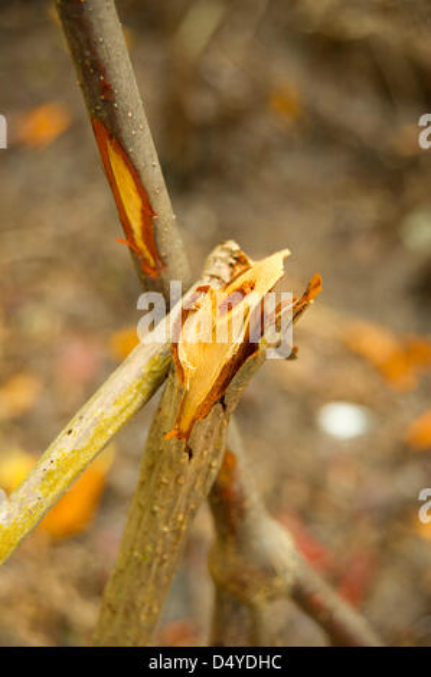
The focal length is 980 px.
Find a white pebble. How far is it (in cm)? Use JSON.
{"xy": [345, 419], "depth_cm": 60.5}
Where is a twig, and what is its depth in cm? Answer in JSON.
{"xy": [165, 512], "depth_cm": 31.9}
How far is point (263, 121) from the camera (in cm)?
82.3
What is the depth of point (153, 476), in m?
0.313
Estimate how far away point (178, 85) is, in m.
0.738
